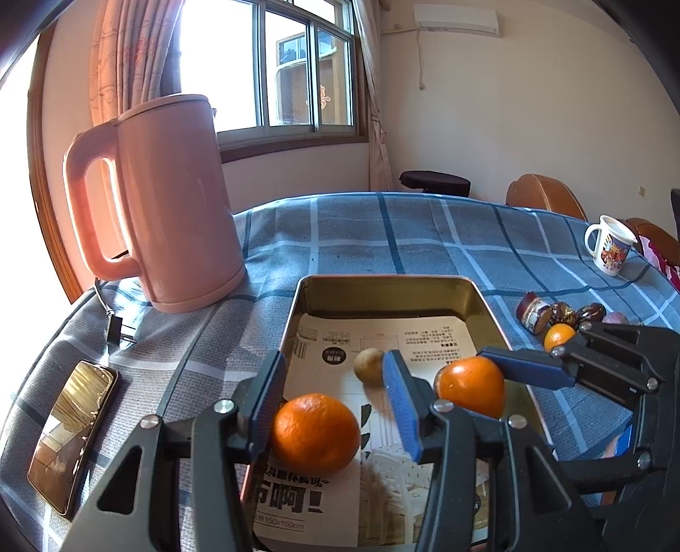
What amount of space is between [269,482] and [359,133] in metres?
2.40

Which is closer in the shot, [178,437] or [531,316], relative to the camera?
[178,437]

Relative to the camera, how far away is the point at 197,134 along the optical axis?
0.20 metres

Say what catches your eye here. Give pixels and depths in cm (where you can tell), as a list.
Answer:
- printed mug [610, 250]
- phone [70, 433]
- metal tray [384, 293]: 22.3 cm
- pink kettle [165, 204]: 20.5 cm
- mandarin [315, 433]: 9.5 cm
- small brownish fruit [369, 366]: 16.5 cm

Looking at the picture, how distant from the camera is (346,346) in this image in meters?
0.21

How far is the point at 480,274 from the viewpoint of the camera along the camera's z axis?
0.931ft

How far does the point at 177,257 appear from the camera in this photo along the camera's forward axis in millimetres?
232

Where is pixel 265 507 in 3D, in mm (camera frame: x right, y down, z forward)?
(-35, 115, 98)

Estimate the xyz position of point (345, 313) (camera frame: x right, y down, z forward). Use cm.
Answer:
(1.2, 2.1, 23.6)

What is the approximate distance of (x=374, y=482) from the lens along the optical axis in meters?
0.12

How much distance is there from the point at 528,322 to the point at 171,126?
1.272 ft

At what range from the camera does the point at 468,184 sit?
1.73 m

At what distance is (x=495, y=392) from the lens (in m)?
0.10

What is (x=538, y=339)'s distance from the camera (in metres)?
0.19

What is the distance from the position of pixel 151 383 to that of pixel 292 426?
15.1cm

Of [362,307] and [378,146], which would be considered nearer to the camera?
[362,307]

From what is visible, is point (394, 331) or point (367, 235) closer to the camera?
point (394, 331)

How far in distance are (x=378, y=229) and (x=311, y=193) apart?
4.576 ft
